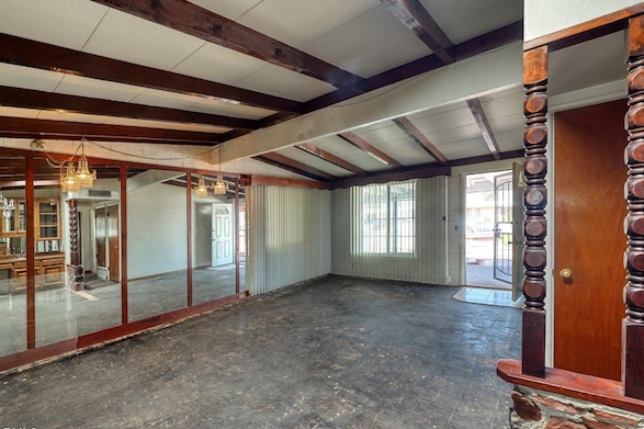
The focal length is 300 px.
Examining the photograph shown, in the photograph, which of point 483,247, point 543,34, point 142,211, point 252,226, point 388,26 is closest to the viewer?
point 543,34

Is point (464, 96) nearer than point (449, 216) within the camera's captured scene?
Yes

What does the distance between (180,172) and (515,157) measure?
237 inches

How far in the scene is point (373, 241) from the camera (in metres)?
7.26

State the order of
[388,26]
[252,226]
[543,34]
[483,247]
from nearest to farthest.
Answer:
[543,34], [388,26], [252,226], [483,247]

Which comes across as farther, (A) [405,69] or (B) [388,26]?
(A) [405,69]

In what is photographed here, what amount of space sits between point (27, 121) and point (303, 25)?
10.3ft

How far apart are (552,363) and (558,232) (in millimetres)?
1030

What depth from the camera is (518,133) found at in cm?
462

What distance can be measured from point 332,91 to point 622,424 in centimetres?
319

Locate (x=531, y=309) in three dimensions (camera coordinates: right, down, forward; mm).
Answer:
(999, 458, 1447)

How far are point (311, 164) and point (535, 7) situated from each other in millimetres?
5198

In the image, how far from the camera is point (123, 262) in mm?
3961

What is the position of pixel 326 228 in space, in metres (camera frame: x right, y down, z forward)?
(0.10, 0.38, 7.73)

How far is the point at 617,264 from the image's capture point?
210 cm

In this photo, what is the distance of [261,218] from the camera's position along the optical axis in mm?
5830

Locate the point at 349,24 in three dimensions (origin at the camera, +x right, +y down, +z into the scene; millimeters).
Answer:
(185, -1307, 2072)

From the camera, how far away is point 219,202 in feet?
28.8

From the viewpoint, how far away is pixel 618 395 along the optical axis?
124 cm

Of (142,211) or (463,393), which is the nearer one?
(463,393)

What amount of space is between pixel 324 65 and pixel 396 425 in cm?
290

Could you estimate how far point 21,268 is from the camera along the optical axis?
319 centimetres

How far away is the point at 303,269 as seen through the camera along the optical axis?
22.9ft
